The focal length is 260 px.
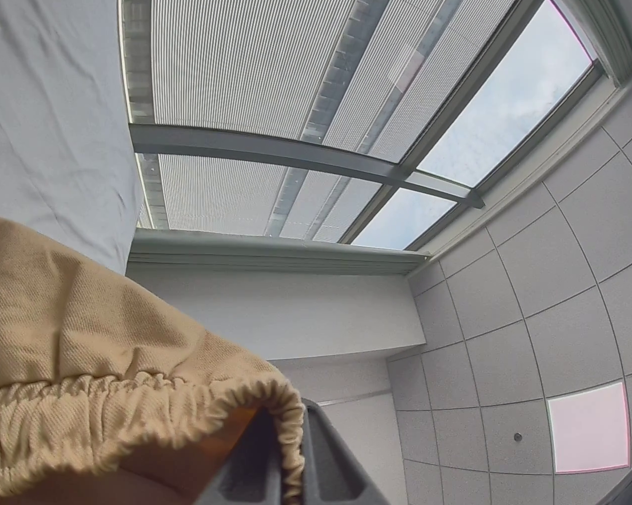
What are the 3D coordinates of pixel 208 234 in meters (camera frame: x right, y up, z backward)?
(-0.763, 0.133, -1.744)

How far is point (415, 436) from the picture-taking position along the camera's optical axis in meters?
2.461

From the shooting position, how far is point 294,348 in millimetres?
2037

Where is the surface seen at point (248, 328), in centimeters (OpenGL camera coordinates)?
(-53.0, -60.7, -196.0)

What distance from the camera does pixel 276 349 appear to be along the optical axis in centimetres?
197.1

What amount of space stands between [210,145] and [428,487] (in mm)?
3737

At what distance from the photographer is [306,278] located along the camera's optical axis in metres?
2.392

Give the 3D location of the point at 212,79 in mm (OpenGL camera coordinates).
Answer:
(-460, 816, -1018)

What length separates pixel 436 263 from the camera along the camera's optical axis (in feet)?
8.497

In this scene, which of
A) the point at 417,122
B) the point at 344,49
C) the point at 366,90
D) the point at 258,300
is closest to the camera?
the point at 344,49

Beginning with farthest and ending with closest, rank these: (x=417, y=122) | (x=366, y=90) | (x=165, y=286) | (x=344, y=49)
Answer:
(x=165, y=286)
(x=417, y=122)
(x=366, y=90)
(x=344, y=49)

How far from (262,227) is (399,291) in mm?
1709

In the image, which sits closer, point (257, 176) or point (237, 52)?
point (237, 52)

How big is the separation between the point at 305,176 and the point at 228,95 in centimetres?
66.3

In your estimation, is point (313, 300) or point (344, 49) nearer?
point (344, 49)

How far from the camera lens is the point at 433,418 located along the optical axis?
2317 millimetres

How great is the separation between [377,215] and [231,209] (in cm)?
115.9

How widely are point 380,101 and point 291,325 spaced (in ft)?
5.741

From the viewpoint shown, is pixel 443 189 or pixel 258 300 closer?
pixel 443 189

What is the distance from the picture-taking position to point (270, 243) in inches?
75.45

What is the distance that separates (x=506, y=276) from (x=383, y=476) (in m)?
2.544

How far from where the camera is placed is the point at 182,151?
117.1 centimetres

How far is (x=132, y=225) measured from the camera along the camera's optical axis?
3.761ft
